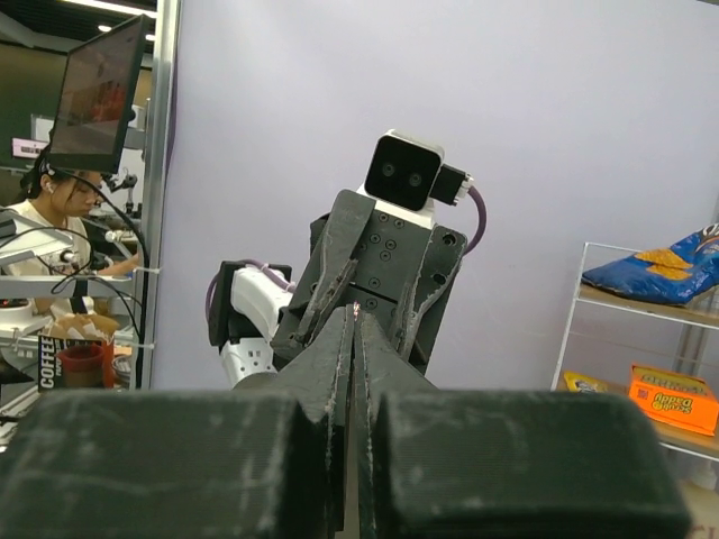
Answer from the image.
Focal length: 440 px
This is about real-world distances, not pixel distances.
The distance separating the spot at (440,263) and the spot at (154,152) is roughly 61 centimeters.
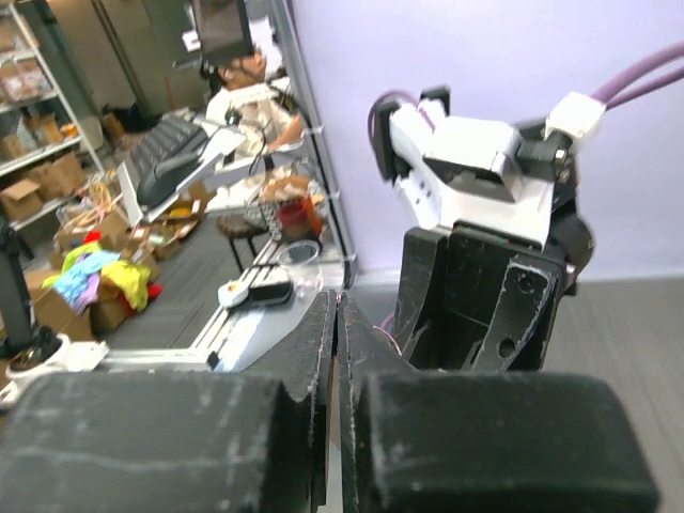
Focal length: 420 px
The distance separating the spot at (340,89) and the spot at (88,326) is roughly 213 centimeters.
